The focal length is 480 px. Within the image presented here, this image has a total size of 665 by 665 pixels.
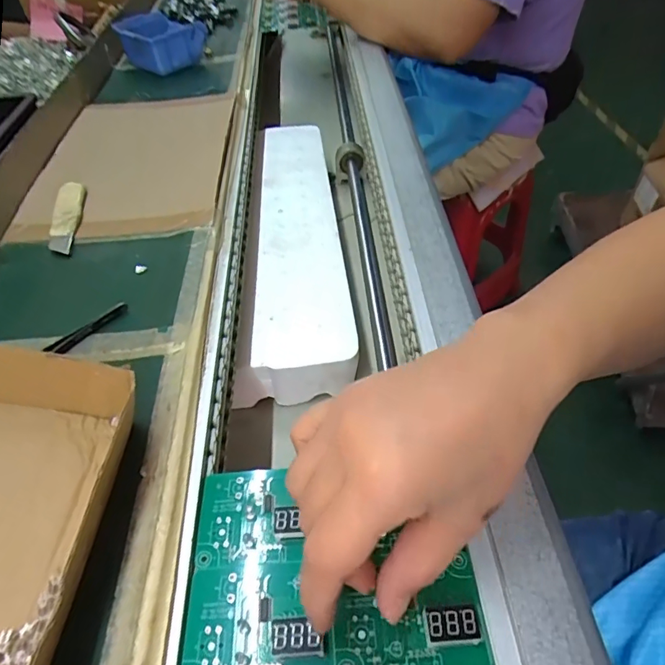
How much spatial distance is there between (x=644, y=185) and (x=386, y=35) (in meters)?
0.806

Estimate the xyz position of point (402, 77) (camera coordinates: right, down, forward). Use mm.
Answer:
(133, -480, 910)

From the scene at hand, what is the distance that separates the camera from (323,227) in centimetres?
52.3

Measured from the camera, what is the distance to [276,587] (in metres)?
0.238

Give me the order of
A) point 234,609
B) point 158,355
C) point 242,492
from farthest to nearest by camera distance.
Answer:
point 158,355 → point 242,492 → point 234,609

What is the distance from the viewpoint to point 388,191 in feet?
1.506

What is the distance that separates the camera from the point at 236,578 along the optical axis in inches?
9.48

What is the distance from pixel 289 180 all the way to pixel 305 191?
0.029m

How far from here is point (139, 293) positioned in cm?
37.2

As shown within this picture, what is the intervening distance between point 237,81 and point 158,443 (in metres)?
0.566

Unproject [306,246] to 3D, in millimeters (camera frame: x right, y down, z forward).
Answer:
(-27, -90, 503)

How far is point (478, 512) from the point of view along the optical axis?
18.9 centimetres

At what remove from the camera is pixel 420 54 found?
0.856 meters

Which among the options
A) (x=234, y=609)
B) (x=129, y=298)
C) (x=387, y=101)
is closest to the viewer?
(x=234, y=609)

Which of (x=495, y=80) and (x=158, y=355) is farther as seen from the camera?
(x=495, y=80)

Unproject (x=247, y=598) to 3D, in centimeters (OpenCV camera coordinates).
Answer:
(-4.1, 13.0, 23.5)

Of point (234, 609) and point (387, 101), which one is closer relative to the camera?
point (234, 609)

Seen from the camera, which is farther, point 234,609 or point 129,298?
point 129,298

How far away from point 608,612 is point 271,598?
263mm

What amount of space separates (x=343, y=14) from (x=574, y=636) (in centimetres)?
93.9

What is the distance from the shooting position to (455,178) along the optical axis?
92.6cm

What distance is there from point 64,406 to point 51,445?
0.89 inches

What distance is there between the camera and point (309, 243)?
0.508 m
